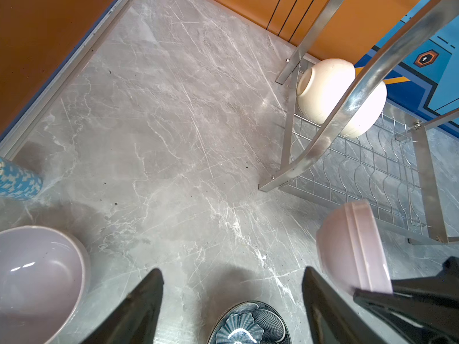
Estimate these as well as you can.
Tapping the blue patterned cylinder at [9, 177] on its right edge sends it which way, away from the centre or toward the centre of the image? Away from the centre.
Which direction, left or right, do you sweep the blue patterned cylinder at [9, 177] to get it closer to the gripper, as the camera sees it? Right.
